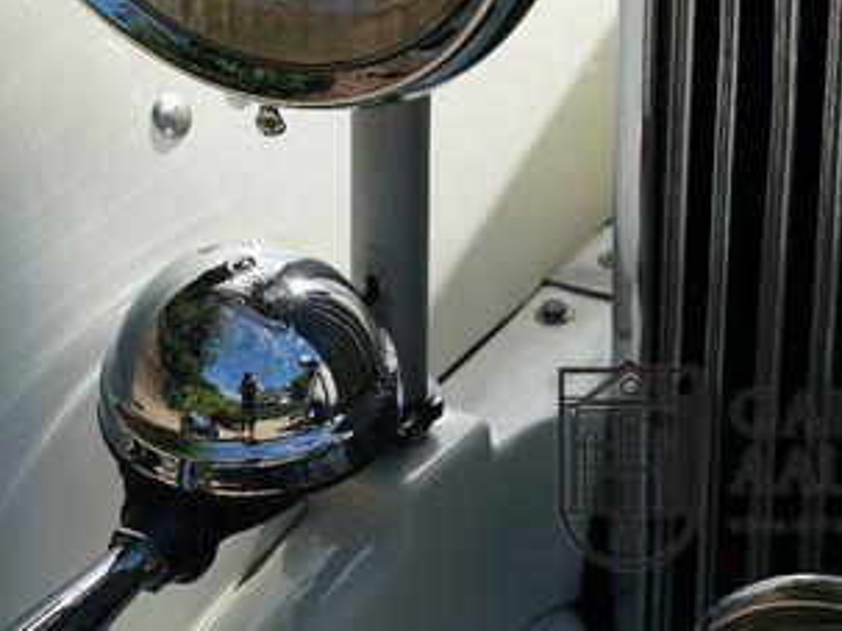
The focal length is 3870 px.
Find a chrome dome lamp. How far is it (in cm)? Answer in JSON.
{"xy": [229, 415], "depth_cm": 126.4}
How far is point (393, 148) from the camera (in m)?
1.30
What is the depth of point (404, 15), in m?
1.21
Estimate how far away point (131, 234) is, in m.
1.41
